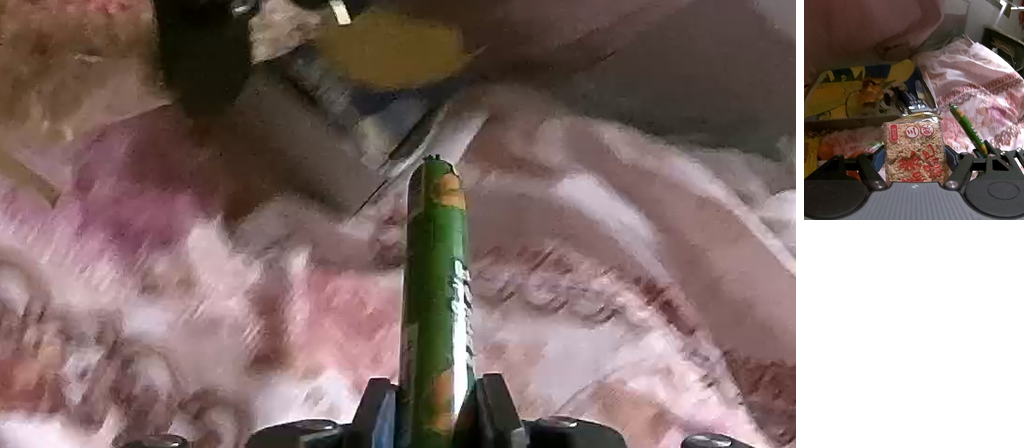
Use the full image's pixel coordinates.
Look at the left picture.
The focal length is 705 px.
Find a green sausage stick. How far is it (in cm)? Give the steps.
Location: (436, 329)
Edges: (400, 366), (474, 368)
Apparent span = √((474 − 400)² + (368 − 366)²) = 74 px
Physical span ≈ 1.4 cm
Distance = focal length × physical span ÷ apparent span = 705 × 1.4 ÷ 74 = 13.3 cm
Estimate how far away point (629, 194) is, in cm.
43.7
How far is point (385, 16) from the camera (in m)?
0.487
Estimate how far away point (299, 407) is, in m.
0.206
